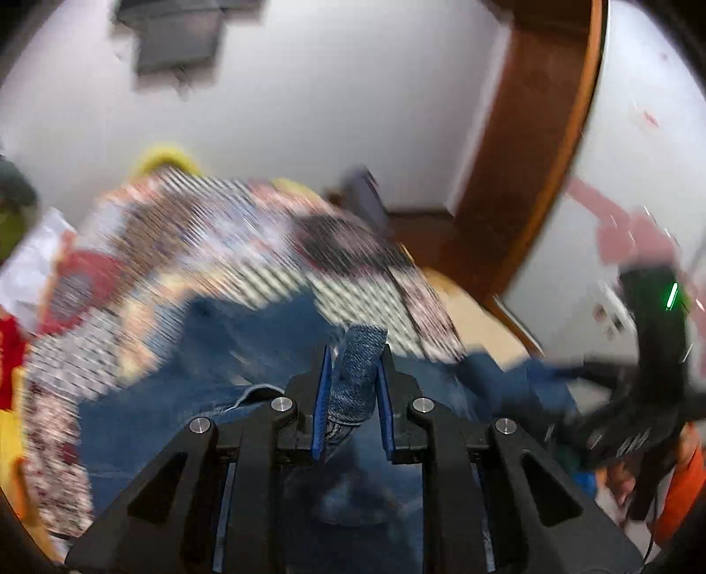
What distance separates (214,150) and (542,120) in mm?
2018

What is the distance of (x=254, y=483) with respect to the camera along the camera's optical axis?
0.05 metres

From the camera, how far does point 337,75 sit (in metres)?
1.13

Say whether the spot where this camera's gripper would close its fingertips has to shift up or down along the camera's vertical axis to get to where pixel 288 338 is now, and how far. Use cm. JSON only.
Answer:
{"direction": "down", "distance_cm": 2.8}

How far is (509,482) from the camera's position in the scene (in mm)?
46

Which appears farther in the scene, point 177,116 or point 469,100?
point 469,100

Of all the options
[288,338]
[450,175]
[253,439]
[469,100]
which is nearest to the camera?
[253,439]

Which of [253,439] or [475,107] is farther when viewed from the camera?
[475,107]

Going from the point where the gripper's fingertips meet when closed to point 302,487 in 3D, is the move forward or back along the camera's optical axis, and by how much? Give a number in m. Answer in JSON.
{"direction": "forward", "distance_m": 0.078}

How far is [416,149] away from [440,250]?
29.08 inches

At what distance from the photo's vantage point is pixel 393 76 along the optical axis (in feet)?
4.10

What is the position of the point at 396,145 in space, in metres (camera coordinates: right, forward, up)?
(0.280, 1.626, 0.920)

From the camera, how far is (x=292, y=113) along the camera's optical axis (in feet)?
3.90

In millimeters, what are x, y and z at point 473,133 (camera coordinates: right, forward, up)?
(969, 1807, 1225)

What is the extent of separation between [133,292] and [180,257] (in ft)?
0.38

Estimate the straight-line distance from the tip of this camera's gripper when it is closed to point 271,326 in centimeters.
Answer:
20.1

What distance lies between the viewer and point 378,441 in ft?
0.86

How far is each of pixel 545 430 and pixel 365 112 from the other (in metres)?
1.66

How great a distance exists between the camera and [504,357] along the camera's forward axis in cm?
38.0

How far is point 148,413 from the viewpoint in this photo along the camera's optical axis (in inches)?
8.66

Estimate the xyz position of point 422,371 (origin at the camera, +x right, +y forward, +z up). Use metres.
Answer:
(0.091, 0.344, -0.116)

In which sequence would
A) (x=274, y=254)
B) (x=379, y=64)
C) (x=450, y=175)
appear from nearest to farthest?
(x=274, y=254)
(x=379, y=64)
(x=450, y=175)

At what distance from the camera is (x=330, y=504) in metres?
0.20

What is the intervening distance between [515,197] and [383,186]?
949 millimetres

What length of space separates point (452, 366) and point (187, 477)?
36.4 cm

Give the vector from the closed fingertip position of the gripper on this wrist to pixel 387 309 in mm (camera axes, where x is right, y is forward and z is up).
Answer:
(54, 304, -6)
